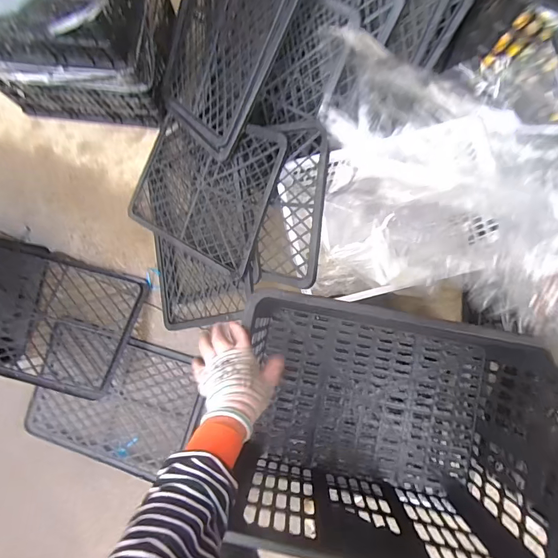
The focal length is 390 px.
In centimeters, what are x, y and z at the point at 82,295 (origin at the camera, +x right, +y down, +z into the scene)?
(-55.4, 4.5, 110.8)

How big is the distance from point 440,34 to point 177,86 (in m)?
0.663

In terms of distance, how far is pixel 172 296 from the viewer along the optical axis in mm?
1138

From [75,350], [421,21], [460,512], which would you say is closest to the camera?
[460,512]

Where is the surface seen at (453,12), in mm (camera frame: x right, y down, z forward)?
(377, -577, 853)

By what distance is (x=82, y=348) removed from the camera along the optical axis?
1124 mm

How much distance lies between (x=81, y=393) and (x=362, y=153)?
3.091 ft

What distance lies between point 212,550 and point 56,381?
2.788ft

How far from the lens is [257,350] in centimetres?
83.0

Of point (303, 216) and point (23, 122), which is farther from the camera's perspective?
point (23, 122)

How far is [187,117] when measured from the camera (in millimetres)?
1044

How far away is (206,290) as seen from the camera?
1.050m

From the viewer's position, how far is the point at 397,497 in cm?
75.7

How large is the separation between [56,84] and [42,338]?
678 millimetres

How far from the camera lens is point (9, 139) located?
3.960ft

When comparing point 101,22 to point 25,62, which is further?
point 25,62

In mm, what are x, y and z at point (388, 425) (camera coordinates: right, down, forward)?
(225, 300, 807)

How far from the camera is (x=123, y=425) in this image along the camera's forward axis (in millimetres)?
1130

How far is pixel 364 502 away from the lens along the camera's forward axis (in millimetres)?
706

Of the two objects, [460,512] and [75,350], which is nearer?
[460,512]

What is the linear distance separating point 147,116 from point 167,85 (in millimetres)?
106

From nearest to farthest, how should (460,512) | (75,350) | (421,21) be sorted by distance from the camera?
(460,512) → (421,21) → (75,350)

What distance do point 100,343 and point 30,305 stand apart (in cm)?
26.0
